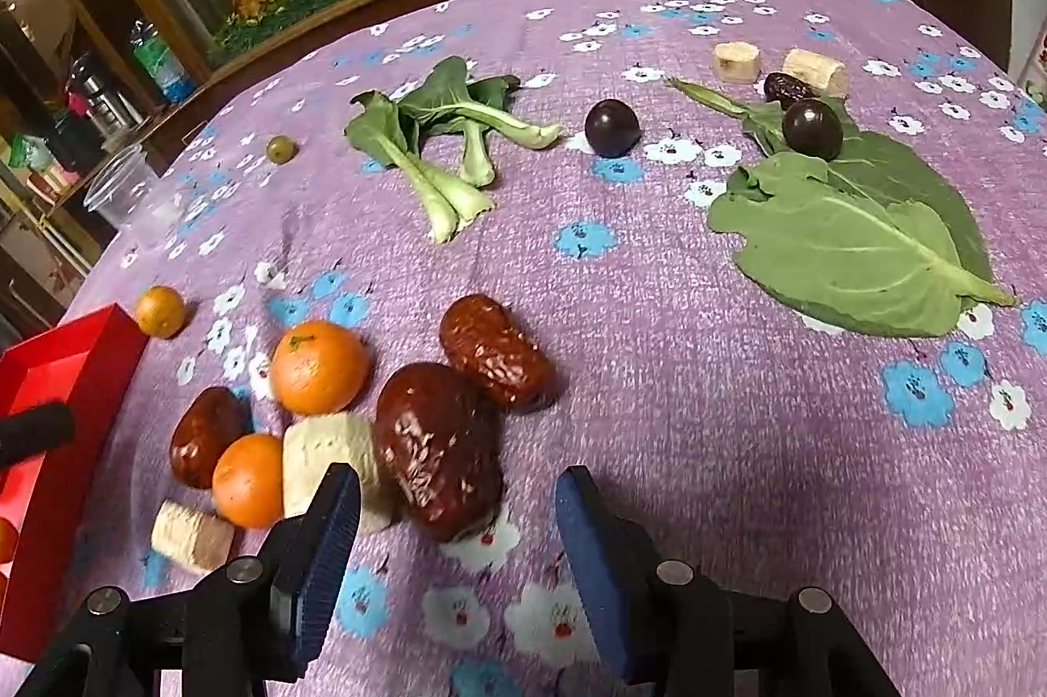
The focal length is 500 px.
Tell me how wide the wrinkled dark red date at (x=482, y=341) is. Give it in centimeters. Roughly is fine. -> 2 centimeters.
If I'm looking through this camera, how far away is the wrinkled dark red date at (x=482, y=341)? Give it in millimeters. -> 150 millimeters.
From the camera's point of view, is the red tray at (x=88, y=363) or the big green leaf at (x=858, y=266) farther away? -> The red tray.
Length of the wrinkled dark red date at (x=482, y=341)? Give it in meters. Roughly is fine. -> 0.04 meters.
